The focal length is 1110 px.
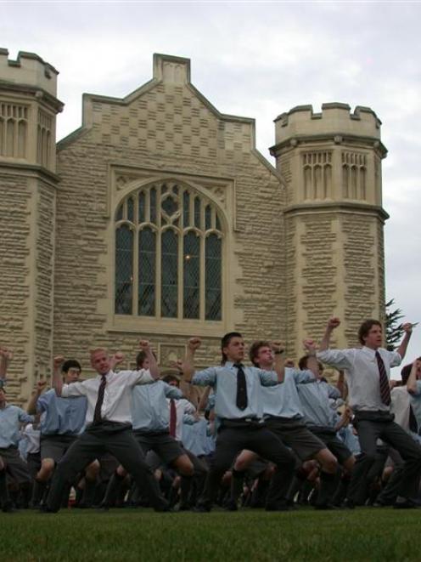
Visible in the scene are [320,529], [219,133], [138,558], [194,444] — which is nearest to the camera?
[138,558]

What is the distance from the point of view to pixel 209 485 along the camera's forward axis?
10.2 m

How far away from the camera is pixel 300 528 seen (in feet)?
22.0

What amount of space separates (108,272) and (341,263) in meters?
5.34

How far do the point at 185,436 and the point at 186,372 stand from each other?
498 cm

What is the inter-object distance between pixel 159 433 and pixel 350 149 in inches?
633

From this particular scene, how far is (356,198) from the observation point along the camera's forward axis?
2589cm

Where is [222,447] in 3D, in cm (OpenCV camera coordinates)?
(11, 148, 989)

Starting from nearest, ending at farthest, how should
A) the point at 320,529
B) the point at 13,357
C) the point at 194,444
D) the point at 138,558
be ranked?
the point at 138,558
the point at 320,529
the point at 194,444
the point at 13,357

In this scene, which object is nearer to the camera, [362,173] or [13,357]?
[13,357]

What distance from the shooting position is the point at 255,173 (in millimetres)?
26156

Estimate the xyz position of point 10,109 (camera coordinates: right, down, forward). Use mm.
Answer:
(-4165, -3573, 23125)

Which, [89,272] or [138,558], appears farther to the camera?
[89,272]

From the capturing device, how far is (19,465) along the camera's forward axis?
11.9 metres

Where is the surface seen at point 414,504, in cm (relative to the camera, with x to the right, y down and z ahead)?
(191, 209, 1039)

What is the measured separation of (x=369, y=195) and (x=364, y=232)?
94 centimetres

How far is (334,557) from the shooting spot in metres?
5.19

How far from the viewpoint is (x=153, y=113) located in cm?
2520

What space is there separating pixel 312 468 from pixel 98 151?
13692mm

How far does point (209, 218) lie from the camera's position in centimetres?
2562

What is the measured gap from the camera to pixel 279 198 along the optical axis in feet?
86.1

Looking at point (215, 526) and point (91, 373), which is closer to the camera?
point (215, 526)

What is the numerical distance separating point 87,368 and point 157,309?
229cm
